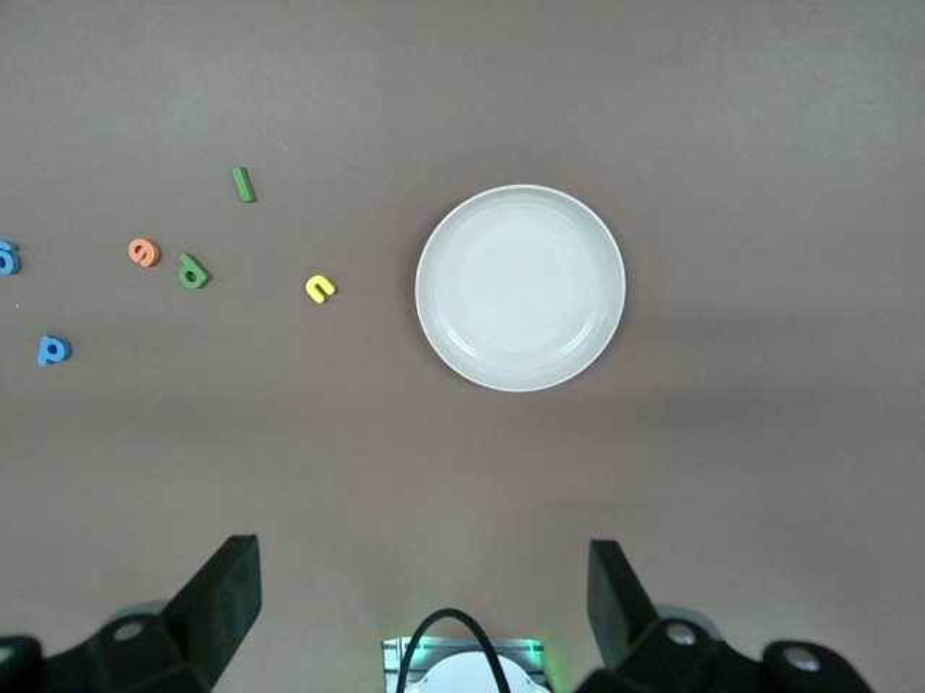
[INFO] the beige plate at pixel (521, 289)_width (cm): 19.8
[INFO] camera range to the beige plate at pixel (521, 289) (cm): 54.7
